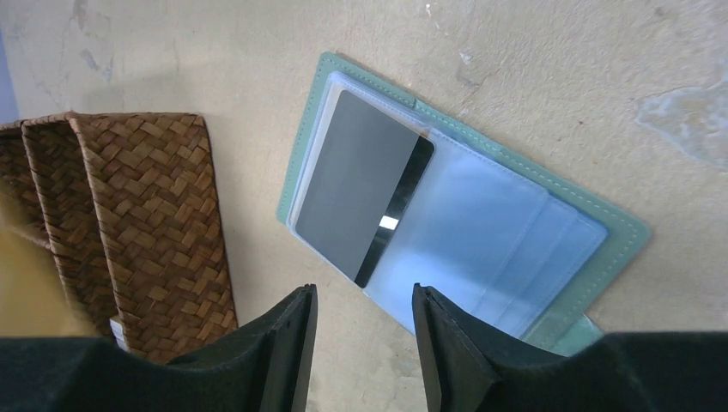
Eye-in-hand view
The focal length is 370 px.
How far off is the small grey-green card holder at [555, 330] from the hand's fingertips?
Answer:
about 8.0cm
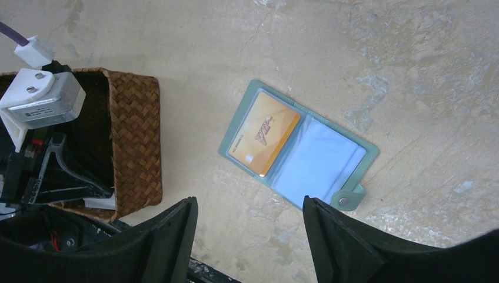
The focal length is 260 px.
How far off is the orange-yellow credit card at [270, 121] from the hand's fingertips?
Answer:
about 16.2cm
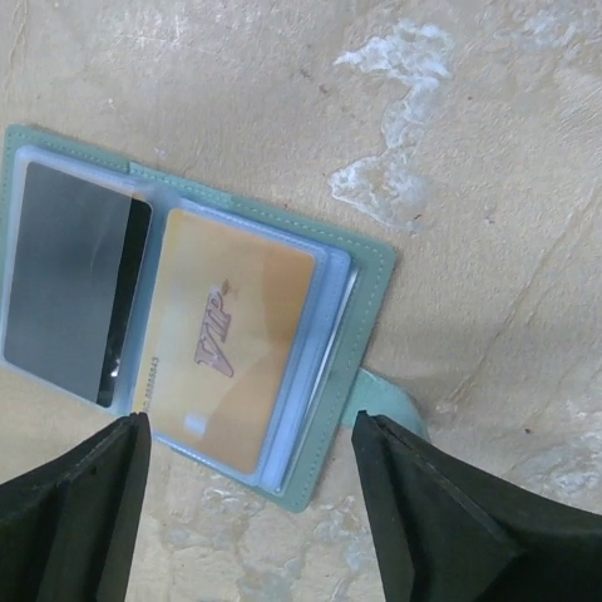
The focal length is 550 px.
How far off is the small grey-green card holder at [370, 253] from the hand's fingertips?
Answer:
about 7.1cm
